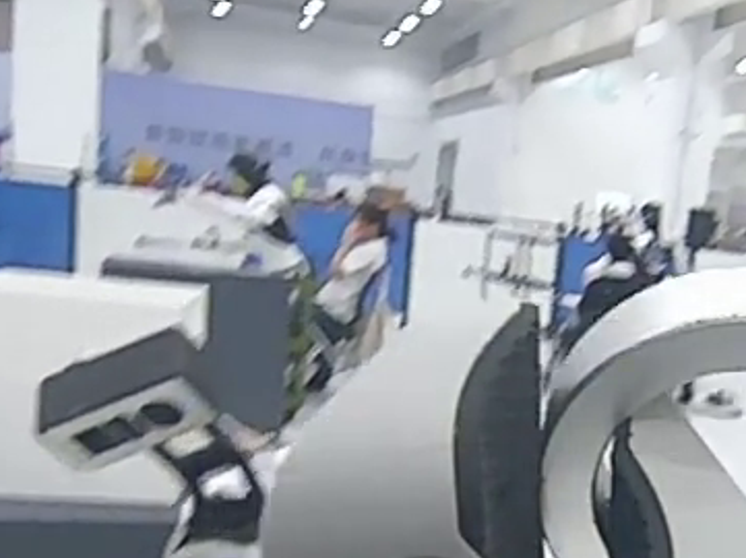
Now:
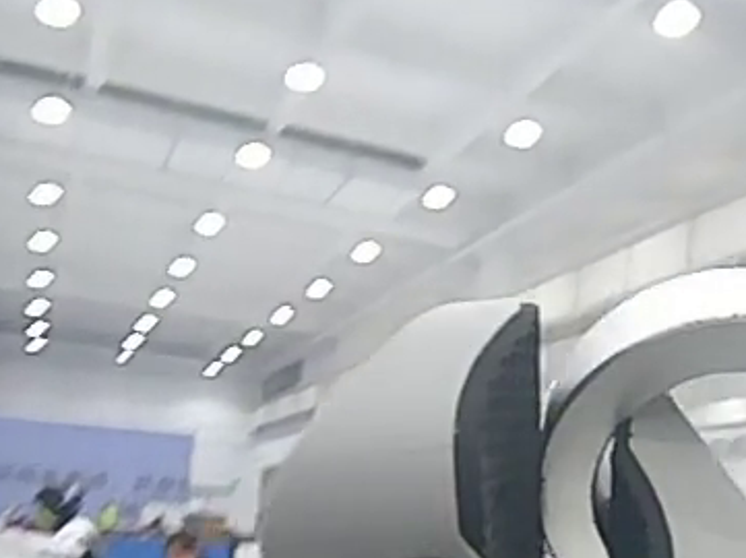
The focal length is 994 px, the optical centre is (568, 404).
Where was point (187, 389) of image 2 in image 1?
[366, 59]
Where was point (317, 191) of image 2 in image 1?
out of view
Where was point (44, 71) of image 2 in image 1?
out of view
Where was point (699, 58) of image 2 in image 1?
out of view
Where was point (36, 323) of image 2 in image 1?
out of view
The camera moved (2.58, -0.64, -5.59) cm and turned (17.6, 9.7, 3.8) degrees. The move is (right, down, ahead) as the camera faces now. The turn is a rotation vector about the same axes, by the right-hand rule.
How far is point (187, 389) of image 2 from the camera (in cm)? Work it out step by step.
In image 1: (366, 59)
Lens distortion: small
Corrected for the turn = (366, 59) rotated by (-17.6, -9.7, -3.8) degrees = (186, 388)
Parallax in x = 186 - 187 = -1 px, too small to triangulate
Depth by eye: about 789.0 cm
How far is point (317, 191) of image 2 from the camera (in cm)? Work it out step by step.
In image 1: out of view, so can't triangulate
Depth by eye: about 814.7 cm
